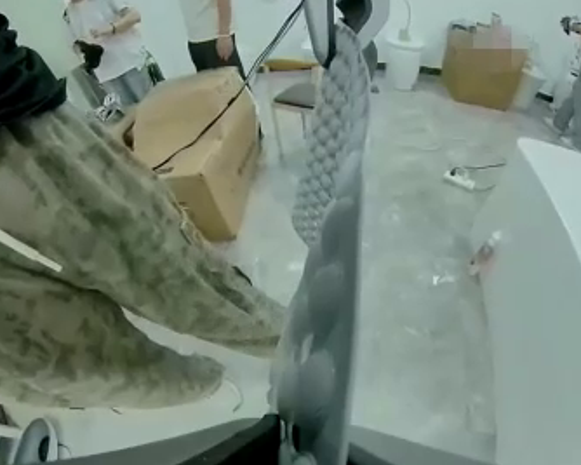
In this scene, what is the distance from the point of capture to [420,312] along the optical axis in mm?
1028

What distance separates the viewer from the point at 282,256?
129.8cm

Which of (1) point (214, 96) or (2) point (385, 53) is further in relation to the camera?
(2) point (385, 53)

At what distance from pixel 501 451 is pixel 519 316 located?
0.499 meters

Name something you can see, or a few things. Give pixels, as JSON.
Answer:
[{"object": "bath mat", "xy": [326, 206]}]

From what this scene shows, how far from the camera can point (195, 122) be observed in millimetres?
1292

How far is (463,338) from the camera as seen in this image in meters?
0.926

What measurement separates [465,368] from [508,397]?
0.681 feet

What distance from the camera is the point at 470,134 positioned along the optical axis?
6.480 feet

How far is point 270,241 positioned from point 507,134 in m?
2.359

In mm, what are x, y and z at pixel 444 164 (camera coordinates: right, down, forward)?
(1055, -499, 1698)

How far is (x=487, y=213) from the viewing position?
3.577ft

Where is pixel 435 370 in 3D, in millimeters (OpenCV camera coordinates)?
(579, 516, 859)

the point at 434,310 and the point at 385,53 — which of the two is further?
the point at 385,53

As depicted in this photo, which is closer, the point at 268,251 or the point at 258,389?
the point at 258,389

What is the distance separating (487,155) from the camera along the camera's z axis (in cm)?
177.3

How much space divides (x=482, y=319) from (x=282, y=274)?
3.095 feet

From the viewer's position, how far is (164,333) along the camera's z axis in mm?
1100
